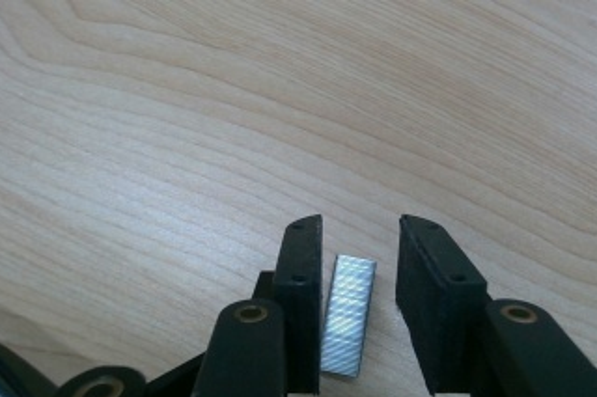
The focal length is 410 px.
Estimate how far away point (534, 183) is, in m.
0.15
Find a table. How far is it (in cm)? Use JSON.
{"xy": [495, 112], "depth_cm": 15.9}
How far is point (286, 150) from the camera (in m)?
0.15
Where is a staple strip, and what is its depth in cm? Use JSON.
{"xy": [349, 314], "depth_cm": 12.0}
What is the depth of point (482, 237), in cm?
14.1
